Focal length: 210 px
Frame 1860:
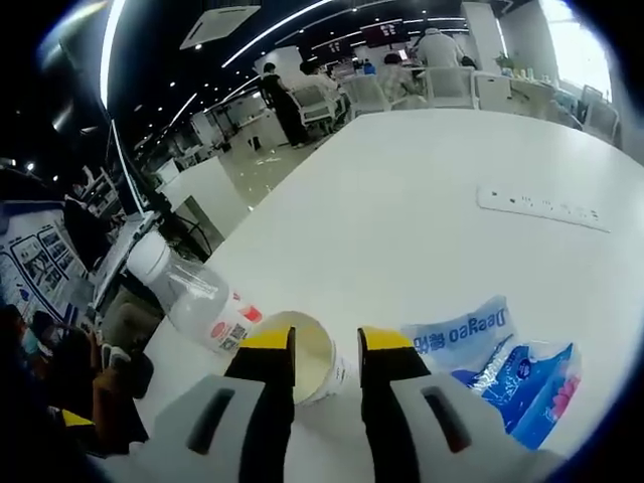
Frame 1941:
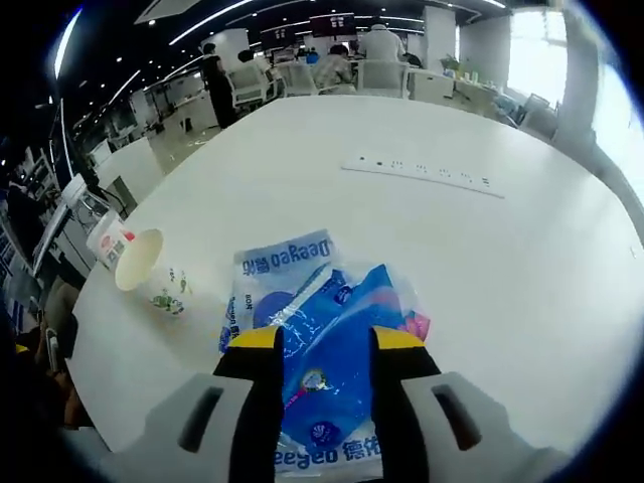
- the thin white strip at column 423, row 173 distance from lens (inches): 12
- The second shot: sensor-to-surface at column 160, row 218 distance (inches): 12
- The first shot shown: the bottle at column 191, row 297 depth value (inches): 5
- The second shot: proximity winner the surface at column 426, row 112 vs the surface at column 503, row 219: surface at column 503, row 219
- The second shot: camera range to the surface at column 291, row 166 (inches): 14
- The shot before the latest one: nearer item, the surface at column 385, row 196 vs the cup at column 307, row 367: cup at column 307, row 367
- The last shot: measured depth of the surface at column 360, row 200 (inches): 11
